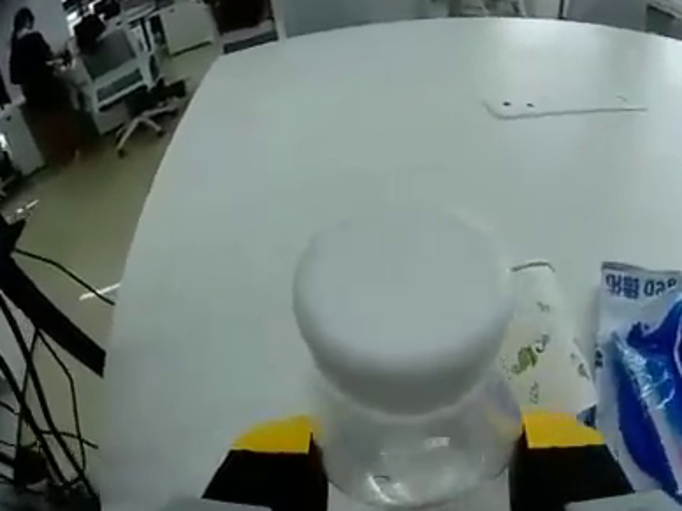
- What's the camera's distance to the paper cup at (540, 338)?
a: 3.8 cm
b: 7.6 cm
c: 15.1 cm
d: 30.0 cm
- c
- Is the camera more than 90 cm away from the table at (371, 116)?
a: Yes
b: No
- b
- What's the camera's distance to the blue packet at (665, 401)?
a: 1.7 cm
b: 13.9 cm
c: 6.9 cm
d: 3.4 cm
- b
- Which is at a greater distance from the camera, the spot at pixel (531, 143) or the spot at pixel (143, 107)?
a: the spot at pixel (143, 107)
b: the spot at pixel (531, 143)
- a
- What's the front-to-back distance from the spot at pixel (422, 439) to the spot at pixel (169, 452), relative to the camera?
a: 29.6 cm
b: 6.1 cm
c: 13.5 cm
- c
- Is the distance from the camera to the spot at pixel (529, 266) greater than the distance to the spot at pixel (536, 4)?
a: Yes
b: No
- b
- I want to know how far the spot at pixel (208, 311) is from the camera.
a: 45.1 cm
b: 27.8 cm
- b
